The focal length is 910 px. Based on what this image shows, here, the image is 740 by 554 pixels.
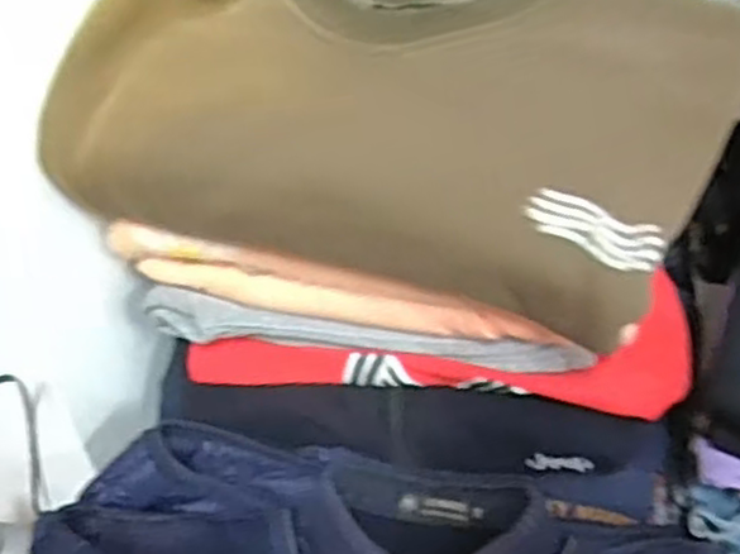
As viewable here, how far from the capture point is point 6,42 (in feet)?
2.295

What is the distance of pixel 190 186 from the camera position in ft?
1.781

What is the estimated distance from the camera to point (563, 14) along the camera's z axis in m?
0.539

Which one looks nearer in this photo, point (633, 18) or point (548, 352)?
point (633, 18)

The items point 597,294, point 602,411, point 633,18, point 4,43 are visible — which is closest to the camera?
point 597,294

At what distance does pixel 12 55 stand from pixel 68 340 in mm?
231

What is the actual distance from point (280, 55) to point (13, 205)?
0.291 m

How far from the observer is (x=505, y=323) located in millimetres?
563

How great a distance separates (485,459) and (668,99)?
0.261 metres

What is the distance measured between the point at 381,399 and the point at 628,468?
17.3 centimetres

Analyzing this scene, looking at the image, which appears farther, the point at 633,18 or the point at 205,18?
the point at 205,18

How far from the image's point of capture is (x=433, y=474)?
24.39 inches

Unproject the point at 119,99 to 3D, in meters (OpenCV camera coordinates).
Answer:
(-0.148, -0.104, 0.552)

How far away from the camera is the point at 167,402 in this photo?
27.23 inches

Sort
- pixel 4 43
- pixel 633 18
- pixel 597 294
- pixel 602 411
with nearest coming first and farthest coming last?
pixel 597 294
pixel 633 18
pixel 602 411
pixel 4 43

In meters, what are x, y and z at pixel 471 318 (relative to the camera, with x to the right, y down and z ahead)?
(0.063, 0.026, 0.565)

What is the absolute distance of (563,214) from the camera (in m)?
0.475

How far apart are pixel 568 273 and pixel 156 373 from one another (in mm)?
380

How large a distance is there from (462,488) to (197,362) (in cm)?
20.8

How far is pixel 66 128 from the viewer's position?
0.550m

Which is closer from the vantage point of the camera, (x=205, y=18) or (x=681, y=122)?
(x=681, y=122)

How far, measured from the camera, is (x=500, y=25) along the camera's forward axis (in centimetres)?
54.9

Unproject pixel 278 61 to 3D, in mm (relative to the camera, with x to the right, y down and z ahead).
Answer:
(-54, -129, 557)
